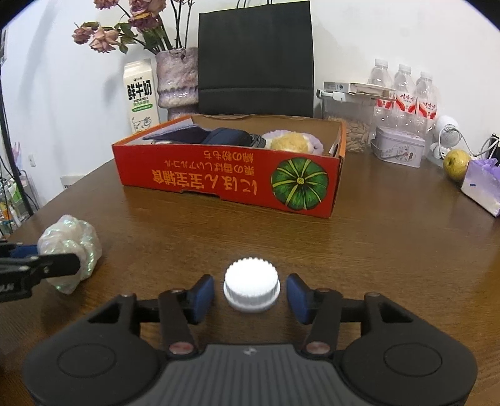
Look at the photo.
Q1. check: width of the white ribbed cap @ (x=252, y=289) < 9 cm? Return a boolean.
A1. True

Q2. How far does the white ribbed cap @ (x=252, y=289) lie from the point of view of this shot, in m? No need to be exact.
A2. 0.14

